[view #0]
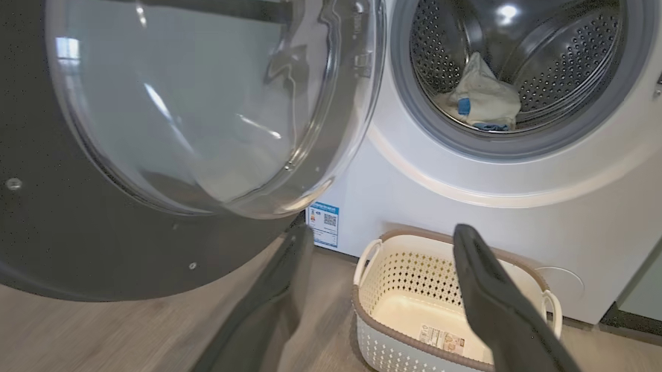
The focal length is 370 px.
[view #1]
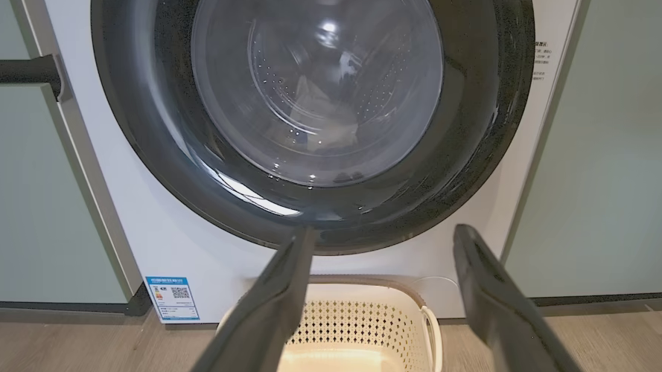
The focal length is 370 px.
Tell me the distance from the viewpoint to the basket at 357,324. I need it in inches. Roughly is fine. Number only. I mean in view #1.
26
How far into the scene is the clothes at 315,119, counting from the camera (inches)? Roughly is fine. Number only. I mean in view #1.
19
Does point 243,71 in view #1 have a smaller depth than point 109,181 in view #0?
Nope
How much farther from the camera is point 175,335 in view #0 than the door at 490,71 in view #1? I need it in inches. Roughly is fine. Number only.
12
